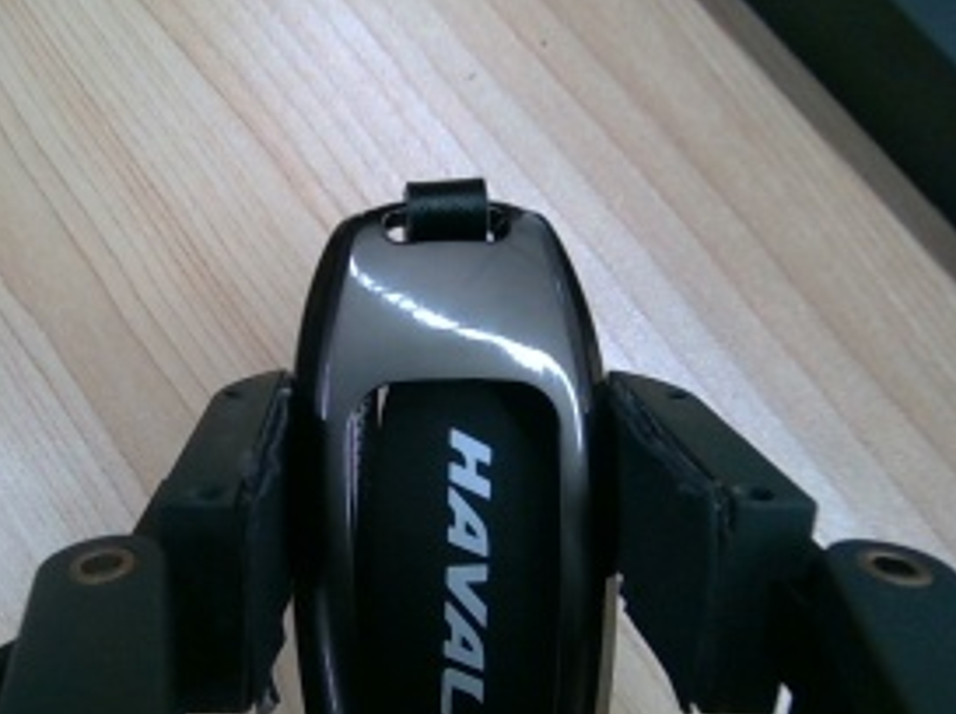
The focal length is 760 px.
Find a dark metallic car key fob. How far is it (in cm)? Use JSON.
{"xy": [453, 551], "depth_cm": 8.3}
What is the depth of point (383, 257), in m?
0.088
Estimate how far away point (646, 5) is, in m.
0.176
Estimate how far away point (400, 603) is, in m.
0.083
